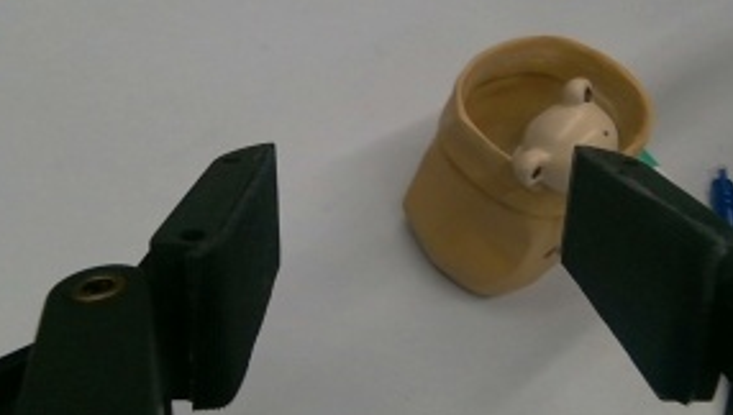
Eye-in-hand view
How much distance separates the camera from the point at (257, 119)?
The point at (257, 119) sits about 28.2 cm away.
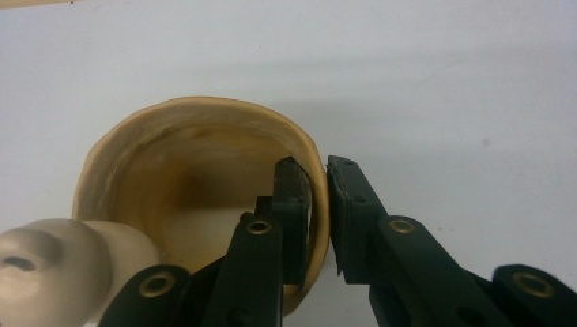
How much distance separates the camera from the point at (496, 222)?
The point at (496, 222) sits about 14.0 cm away.
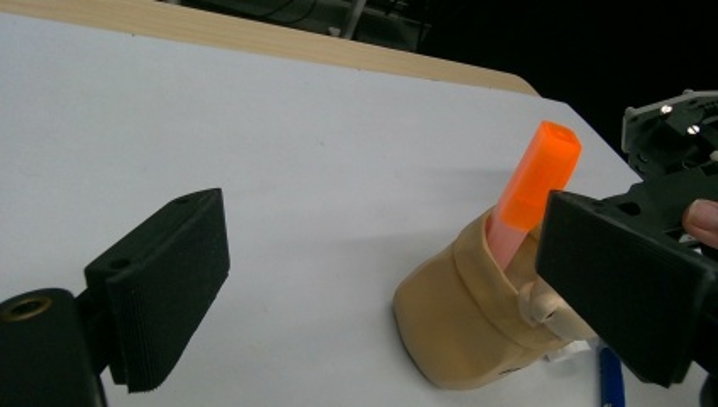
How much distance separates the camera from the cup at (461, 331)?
The cup at (461, 331) sits about 16.8 cm away.
